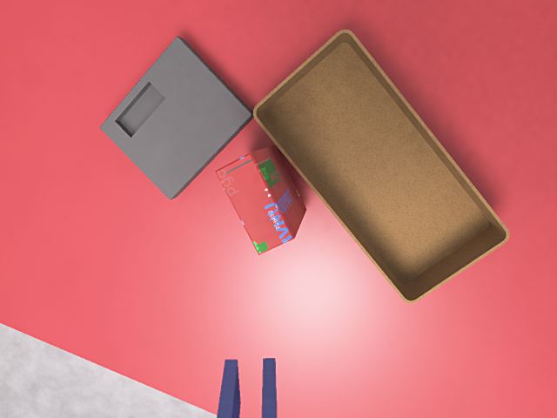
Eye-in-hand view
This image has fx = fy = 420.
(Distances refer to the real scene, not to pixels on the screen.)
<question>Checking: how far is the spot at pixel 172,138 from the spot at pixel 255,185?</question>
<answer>9 cm</answer>
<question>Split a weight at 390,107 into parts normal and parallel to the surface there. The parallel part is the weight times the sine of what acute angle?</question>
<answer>1 degree</answer>
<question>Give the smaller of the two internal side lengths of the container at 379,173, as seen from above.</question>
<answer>7 cm</answer>
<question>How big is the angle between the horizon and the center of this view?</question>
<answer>76 degrees</answer>
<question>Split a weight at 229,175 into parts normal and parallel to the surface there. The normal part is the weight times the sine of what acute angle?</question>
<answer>90 degrees</answer>
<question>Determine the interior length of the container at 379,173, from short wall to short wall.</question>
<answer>14 cm</answer>
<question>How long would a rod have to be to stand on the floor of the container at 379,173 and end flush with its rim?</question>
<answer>3 cm</answer>
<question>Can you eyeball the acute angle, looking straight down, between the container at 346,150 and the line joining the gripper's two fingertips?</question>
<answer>52 degrees</answer>
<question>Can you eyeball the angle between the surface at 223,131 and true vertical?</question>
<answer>90 degrees</answer>
